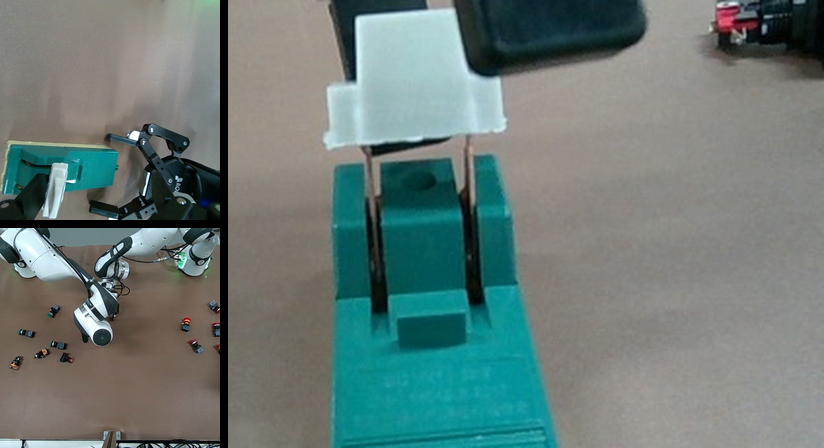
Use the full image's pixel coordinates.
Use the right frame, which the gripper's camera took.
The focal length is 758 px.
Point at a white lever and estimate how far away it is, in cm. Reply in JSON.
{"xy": [410, 84], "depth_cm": 16.4}
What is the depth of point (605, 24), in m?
0.114
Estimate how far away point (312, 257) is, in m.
0.240
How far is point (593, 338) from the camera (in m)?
0.209
